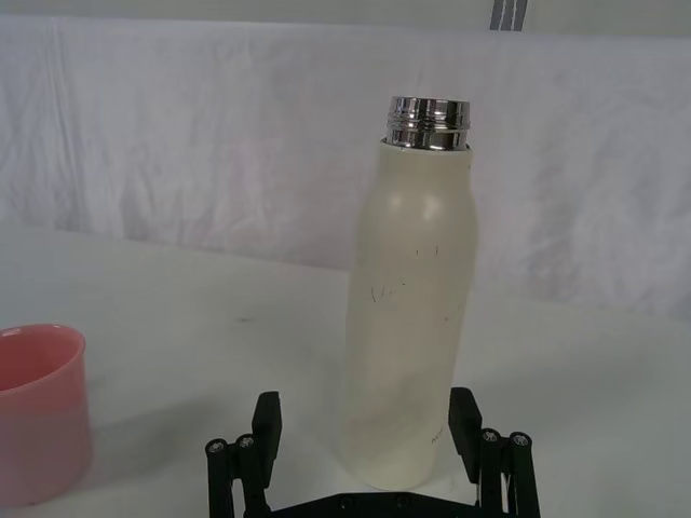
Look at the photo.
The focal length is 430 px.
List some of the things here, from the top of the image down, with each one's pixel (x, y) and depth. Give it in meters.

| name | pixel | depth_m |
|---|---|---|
| cream metal bottle | [417, 234] | 0.197 |
| pink cup | [45, 440] | 0.226 |

